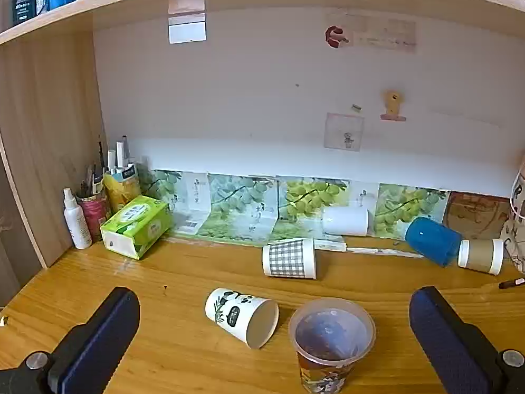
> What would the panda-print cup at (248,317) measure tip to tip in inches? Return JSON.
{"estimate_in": 4.0}
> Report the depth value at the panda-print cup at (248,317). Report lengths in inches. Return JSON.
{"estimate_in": 15.1}
